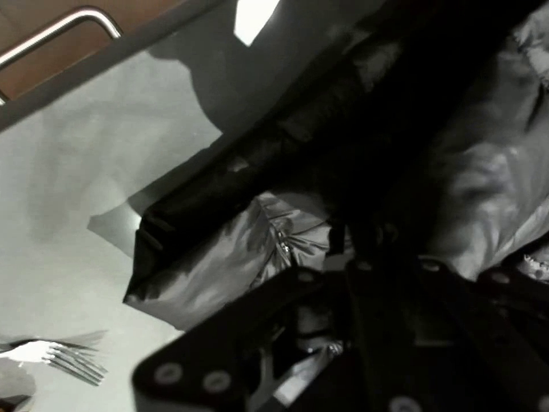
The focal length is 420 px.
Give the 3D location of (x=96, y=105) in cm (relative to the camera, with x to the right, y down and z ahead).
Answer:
(-9.2, -5.3, 22.5)

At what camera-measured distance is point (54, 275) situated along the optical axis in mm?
286

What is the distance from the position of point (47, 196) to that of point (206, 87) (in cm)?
11.1

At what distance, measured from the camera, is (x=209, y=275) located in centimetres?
25.3

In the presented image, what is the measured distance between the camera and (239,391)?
87mm

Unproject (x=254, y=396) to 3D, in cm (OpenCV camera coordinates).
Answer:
(-0.4, 4.3, 9.5)

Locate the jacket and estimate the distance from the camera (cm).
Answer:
(528, 138), 19.0 cm

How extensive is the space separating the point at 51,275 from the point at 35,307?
33 mm

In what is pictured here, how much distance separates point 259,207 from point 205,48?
9.4cm

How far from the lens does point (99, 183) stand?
0.830 feet

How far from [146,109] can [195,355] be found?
174mm

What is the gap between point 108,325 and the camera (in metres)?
0.33

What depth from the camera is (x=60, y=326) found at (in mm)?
317

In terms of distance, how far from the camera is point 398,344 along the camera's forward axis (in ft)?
0.28

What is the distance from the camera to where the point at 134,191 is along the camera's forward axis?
0.26 m

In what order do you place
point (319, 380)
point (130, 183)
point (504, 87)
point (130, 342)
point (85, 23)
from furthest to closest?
point (130, 342), point (85, 23), point (130, 183), point (504, 87), point (319, 380)

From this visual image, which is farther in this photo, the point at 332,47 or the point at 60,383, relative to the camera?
the point at 60,383

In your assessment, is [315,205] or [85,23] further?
[85,23]
